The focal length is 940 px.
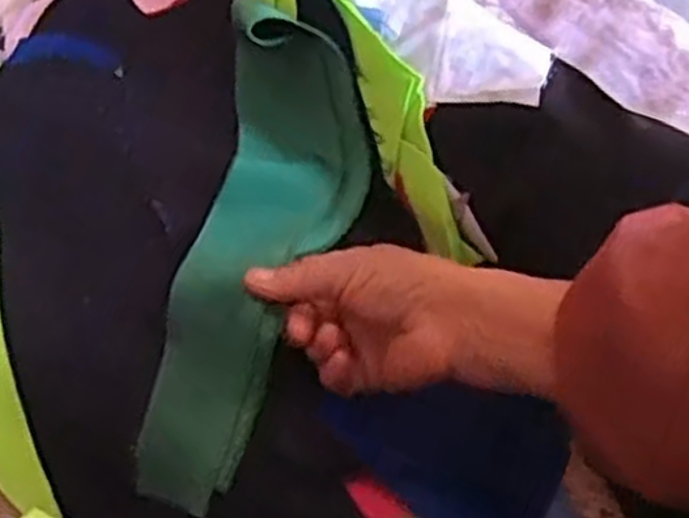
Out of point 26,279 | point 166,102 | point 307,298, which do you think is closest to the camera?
point 307,298

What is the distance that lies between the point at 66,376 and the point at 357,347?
6.15 inches

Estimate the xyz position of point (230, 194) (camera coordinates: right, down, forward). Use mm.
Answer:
(-63, -36, 526)

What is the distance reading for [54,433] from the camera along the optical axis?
48.9 centimetres

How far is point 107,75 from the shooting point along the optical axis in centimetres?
60.7

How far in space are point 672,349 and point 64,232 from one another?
0.338 meters

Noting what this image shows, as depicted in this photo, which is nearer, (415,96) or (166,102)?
(415,96)

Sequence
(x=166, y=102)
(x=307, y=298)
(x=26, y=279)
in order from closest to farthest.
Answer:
(x=307, y=298) < (x=26, y=279) < (x=166, y=102)

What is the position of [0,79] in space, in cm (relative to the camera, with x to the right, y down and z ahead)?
(-22.1, -11.6, 61.1)

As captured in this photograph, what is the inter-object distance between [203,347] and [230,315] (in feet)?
0.071

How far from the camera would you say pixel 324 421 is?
0.499m

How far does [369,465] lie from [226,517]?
77mm

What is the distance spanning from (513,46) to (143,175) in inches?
9.08

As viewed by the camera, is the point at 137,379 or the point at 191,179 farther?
the point at 191,179

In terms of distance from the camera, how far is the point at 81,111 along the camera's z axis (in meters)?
0.594

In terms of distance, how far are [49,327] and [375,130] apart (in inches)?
8.40

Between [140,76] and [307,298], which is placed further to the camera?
[140,76]

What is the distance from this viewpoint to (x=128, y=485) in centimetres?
48.1

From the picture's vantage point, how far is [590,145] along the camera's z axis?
0.504 m

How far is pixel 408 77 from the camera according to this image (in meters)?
0.534

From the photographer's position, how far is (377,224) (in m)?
0.566

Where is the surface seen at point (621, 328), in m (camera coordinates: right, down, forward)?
(0.120, 0.030, 0.406)

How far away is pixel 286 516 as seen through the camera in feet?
1.580
